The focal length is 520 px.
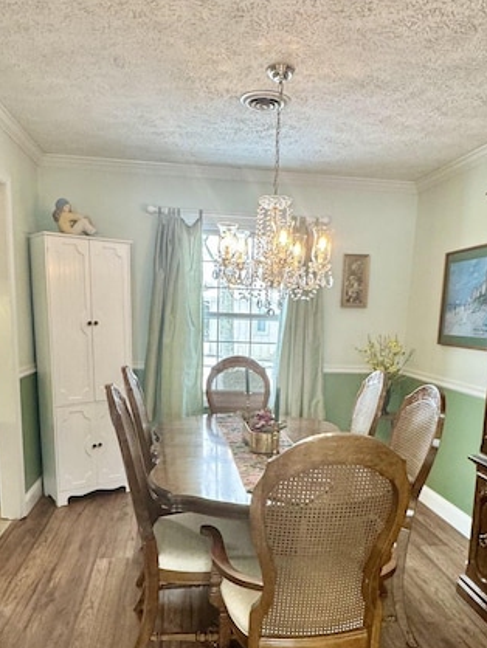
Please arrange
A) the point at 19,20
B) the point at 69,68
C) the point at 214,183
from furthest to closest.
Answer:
the point at 214,183 > the point at 69,68 > the point at 19,20

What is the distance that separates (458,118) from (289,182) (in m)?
1.57

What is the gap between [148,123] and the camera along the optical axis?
350 cm

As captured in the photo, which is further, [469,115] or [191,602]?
[469,115]

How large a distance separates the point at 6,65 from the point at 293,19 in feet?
4.57

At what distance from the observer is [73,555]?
114 inches

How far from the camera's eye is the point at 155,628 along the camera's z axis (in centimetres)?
218

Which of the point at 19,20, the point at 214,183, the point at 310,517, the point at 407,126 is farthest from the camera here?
the point at 214,183

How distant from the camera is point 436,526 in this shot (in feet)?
11.4

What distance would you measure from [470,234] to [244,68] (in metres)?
2.01

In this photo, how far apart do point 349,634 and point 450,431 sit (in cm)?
246

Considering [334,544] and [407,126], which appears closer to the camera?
[334,544]

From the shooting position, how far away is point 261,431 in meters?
2.49

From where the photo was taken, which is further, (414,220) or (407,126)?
(414,220)

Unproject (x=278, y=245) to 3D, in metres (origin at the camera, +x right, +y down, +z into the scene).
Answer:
(0.19, -0.36, 2.81)

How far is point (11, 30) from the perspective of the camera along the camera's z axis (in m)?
2.42

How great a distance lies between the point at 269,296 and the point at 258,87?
3.37 feet

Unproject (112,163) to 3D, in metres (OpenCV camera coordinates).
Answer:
(-0.98, -1.14, 4.31)

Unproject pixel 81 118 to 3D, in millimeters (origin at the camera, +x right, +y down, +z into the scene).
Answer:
(-961, -1165, 3465)

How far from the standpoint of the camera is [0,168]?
336 centimetres

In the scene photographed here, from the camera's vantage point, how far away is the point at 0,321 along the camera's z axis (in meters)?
3.46

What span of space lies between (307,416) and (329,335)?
28.4 inches

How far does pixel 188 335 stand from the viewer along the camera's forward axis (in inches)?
170
